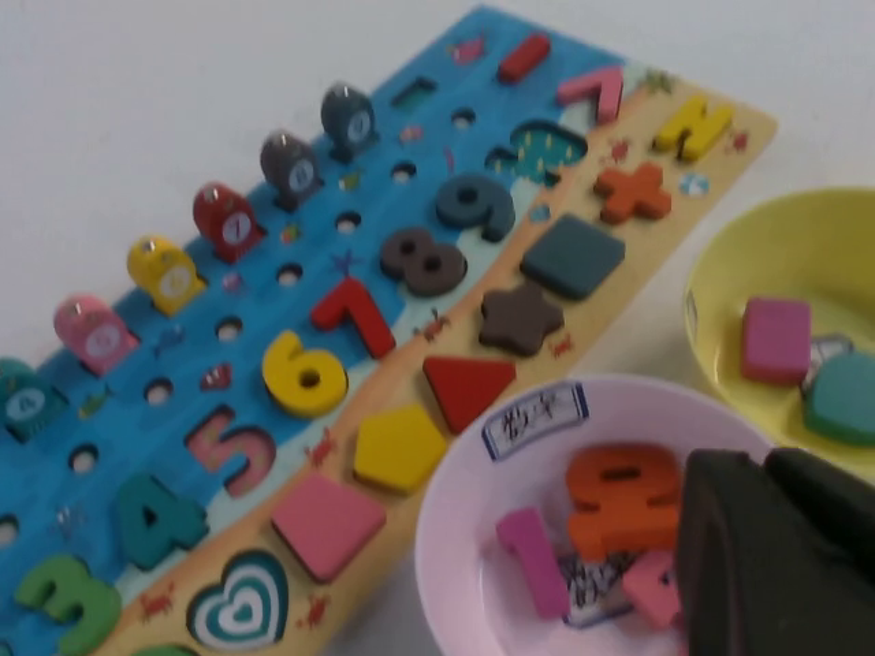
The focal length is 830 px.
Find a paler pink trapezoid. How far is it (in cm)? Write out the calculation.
Position in the image: (326, 522)
Edges: (294, 554), (357, 491)
Span in the image = √((357 - 294)² + (554 - 491)²) = 89 px
Real span ≈ 3.0 cm
Depth = focal length · real span / span in the image = 830 · 3.0 / 89 = 28.0 cm
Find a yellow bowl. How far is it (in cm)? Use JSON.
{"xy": [725, 274], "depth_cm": 31.2}
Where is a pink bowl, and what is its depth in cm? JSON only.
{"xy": [451, 548], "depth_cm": 26.5}
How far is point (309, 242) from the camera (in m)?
0.372
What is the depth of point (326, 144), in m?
0.404
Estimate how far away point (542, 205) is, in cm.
36.8
